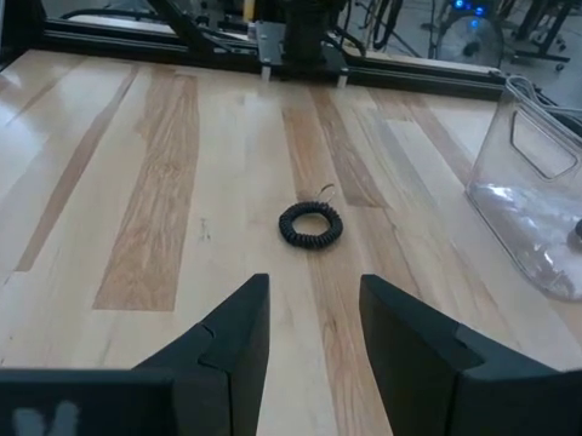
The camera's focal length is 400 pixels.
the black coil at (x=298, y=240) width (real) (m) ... 0.049
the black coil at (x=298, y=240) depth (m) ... 0.286
